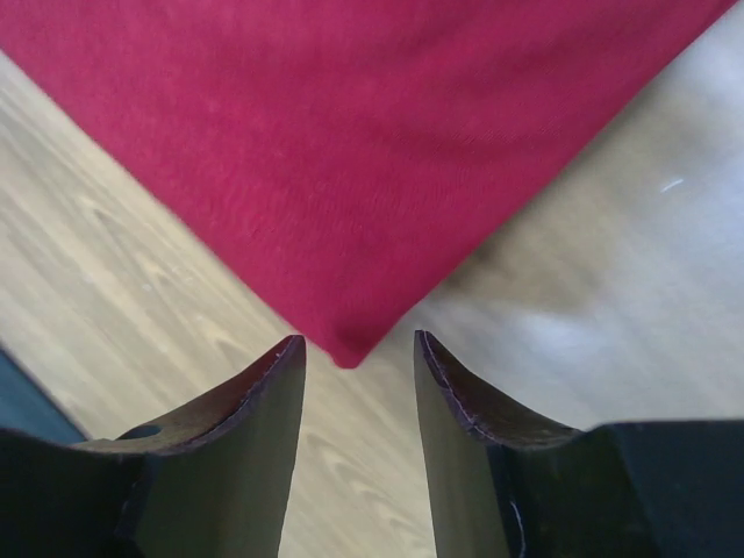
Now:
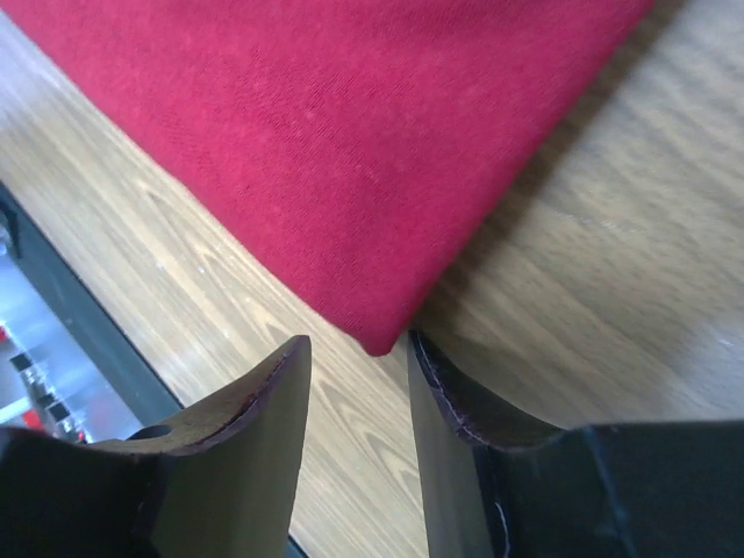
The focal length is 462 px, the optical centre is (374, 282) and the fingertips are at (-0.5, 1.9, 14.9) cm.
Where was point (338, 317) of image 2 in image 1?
[317, 331]
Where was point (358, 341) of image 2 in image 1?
[329, 354]
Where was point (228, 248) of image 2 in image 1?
[189, 270]
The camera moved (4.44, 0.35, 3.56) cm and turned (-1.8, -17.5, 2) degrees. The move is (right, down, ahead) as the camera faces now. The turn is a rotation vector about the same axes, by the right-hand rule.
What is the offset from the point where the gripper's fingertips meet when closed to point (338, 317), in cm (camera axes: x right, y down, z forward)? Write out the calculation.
Match in image 1: (317, 331)
Lens distortion: small
With the camera's turn undone = (317, 331) rotated by (1.8, 17.5, -2) degrees = (461, 316)
Shift in x = 461 - 338 = 123 px
Pixels from centre = 461 - 374 = 87 px
Depth = (focal length × move right - pixels from centre × move ahead) / shift = (462 × 4.44 - 87 × 3.56) / 123 = (2051.28 - 309.72) / 123 = 1741.56 / 123 = 14.2 cm
Right of the camera = (x - centre x) × depth / focal length = (338 - 374) × 14.2 / 462 = -1.1 cm
Down from the camera = (y - centre y) × depth / focal length = (317 - 282) × 14.2 / 462 = 1.1 cm
Offset = (right, down, depth) - fingertips = (-1.1, 1.1, 14.2) - (-0.5, 1.9, 14.9) = (-0.6, -0.8, -0.7) cm
Between the fingers? maybe
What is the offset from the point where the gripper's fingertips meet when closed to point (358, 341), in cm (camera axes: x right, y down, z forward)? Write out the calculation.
Match in image 1: (329, 354)
Lens distortion: small
With the camera's turn undone = (329, 354) rotated by (1.8, 17.5, -2) degrees = (474, 339)
Shift in x = 474 - 358 = 116 px
Pixels from centre = 474 - 374 = 100 px
Depth = (focal length × move right - pixels from centre × move ahead) / shift = (462 × 4.44 - 100 × 3.56) / 116 = (2051.28 - 356) / 116 = 1695.28 / 116 = 14.6 cm
Right of the camera = (x - centre x) × depth / focal length = (358 - 374) × 14.6 / 462 = -0.5 cm
Down from the camera = (y - centre y) × depth / focal length = (341 - 282) × 14.6 / 462 = 1.9 cm
Offset = (right, down, depth) - fingertips = (-0.5, 1.9, 14.6) - (-0.5, 1.9, 14.9) = (0.0, 0.0, -0.3) cm
Between the fingers? yes
